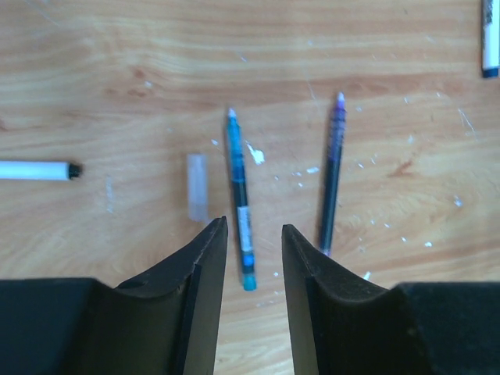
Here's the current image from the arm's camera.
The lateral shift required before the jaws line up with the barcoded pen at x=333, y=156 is 2.1 inches right.
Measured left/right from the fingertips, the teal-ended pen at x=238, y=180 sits 0.4 inches left.
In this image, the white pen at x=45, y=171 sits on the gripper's left.
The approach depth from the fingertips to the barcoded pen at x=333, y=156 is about 2.8 inches.
